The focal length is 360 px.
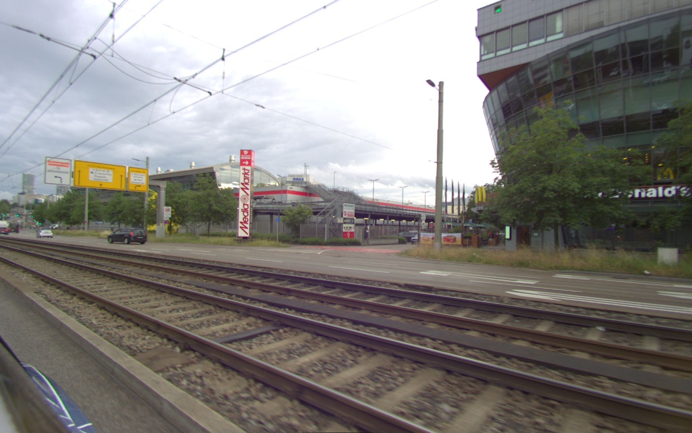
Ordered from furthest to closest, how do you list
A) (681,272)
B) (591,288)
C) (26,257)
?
(26,257) → (681,272) → (591,288)

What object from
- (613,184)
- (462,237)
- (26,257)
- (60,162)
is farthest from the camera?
(60,162)

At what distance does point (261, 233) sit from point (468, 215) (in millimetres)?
32620

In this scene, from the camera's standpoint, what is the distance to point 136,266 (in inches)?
537

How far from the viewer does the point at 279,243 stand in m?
36.9

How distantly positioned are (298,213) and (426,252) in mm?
22577

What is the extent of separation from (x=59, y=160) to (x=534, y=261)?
43627 millimetres

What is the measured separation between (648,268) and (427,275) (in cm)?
880

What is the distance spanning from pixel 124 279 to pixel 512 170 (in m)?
19.1

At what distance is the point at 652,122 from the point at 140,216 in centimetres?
5416

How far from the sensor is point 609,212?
53.5 feet

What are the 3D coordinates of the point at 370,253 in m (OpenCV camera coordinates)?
(2.30, 2.83, 27.41)

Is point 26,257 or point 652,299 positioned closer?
point 652,299

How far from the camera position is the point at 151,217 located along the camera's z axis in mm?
48316

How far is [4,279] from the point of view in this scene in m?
9.16

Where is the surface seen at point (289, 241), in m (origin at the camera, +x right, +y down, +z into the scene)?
(-6.03, 2.95, 42.10)

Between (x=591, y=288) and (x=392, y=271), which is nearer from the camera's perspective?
(x=591, y=288)

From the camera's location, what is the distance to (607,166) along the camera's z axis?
16829mm

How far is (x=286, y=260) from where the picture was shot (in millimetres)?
18388

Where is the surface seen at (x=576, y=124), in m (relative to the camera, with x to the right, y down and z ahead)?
(12.39, -4.64, 18.92)

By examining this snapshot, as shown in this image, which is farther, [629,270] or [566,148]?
[566,148]

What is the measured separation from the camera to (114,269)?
12.4 m

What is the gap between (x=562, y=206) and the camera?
16843 millimetres
